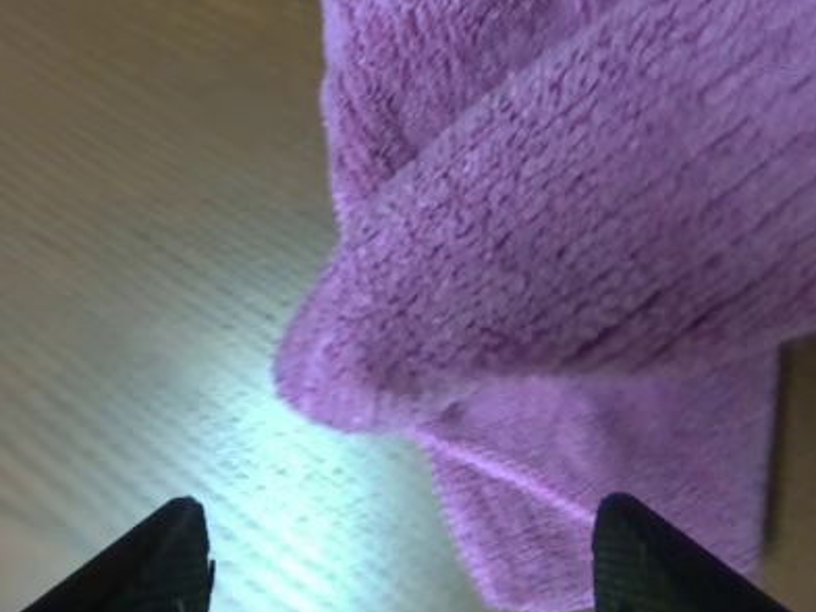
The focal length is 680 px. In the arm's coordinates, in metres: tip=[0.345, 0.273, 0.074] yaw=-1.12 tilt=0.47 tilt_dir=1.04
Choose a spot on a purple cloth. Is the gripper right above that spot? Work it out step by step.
Purple cloth: pixel (696, 135)
Spot straight below the gripper: (477, 427)
Error right in the picture ≈ 0.043 m
Error up in the picture ≈ 0.062 m
Picture right, in the arm's axes = (cos(yaw), sin(yaw)) = (cos(-1.12), sin(-1.12)) = (0.436, -0.900)
Picture up, in the arm's axes = (-sin(yaw), cos(yaw)) = (0.900, 0.436)
Move = error right × picture right + error up × picture up = 0.043 × (0.436, -0.900) + 0.062 × (0.900, 0.436) = (0.075, -0.012) m
Goal = tip + move = (0.345, 0.273) + (0.075, -0.012) = (0.420, 0.261) m
Distance to move = √(0.075² + (-0.012)²) = 0.076 m
Lined up (within 0.02 m)? 0.076 ≥ 0.02, so no
